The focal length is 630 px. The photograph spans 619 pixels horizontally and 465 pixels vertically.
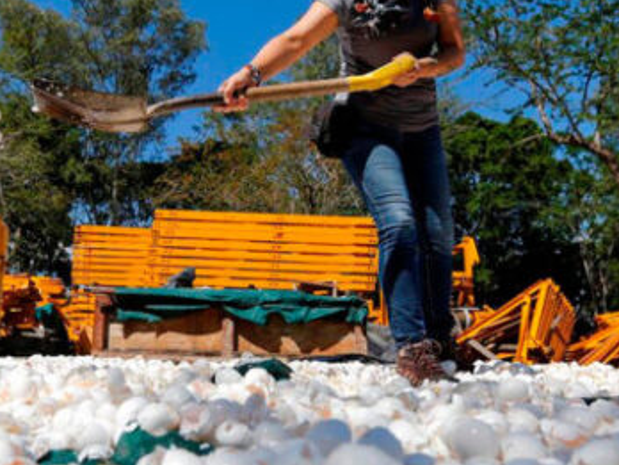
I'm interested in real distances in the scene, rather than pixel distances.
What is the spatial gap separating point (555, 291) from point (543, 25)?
34.2ft

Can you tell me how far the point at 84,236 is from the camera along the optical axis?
35.3 ft

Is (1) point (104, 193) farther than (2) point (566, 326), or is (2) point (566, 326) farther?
(1) point (104, 193)

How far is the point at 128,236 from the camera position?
34.8 feet

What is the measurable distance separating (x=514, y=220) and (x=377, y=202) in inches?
787

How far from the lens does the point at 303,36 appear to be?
99.7 inches

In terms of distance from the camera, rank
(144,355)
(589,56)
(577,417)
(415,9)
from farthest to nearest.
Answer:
(589,56), (144,355), (415,9), (577,417)

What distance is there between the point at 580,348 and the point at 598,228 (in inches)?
624

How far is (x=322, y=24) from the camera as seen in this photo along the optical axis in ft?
8.34

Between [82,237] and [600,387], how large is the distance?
9483mm

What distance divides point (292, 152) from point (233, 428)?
17.8 metres

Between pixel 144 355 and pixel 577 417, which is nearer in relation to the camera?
pixel 577 417

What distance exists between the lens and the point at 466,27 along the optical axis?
49.6 ft

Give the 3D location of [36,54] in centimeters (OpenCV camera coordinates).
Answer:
(-983, -640, 2143)

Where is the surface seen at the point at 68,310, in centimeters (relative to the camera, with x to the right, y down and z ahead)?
(-429, 140, 1095)

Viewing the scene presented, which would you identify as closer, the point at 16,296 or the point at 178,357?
the point at 178,357

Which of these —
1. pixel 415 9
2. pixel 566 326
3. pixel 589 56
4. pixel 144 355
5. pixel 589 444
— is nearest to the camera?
pixel 589 444

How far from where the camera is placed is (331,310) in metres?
4.99

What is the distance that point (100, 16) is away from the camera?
79.0 ft

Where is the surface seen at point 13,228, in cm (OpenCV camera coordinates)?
(-960, -9, 1958)

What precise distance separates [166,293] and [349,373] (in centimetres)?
212

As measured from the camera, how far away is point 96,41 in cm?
2374

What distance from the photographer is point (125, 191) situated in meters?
22.9
